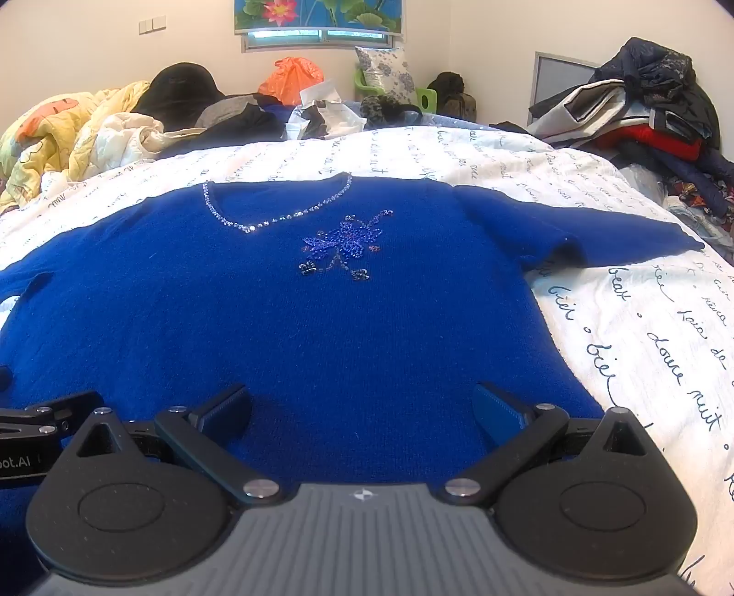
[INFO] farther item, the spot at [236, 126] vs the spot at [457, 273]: The spot at [236, 126].
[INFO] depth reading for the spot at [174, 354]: 172mm.
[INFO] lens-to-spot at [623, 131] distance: 1088mm.
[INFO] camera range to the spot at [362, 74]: 2082mm.
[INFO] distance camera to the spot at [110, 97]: 680mm.
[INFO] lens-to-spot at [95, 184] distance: 514mm.
